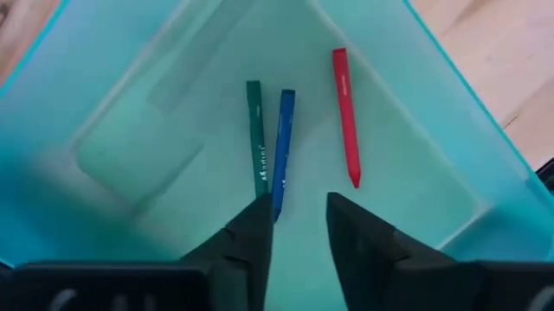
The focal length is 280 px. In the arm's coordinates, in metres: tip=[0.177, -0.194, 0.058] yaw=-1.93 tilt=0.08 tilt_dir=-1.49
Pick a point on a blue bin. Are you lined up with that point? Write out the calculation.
Blue bin: pixel (127, 180)
Where the gripper would land: (287, 154)
Error right in the picture ≈ -0.101 m
Error up in the picture ≈ -0.015 m
Picture right, in the arm's axes = (cos(yaw), sin(yaw)) = (cos(-1.93), sin(-1.93)) = (-0.352, -0.936)
Picture up, in the arm's axes = (-sin(yaw), cos(yaw)) = (0.936, -0.352)
Move = error right * picture right + error up * picture up = -0.101 * (-0.352, -0.936) + (-0.015) * (0.936, -0.352) = (0.022, 0.100) m
Goal = tip + move = (0.177, -0.194) + (0.022, 0.100) = (0.199, -0.094) m
Length of the move = sqrt(0.022^2 + 0.100^2) = 0.102 m
Lined up (within 0.02 m)? 0.102 >= 0.02, so no
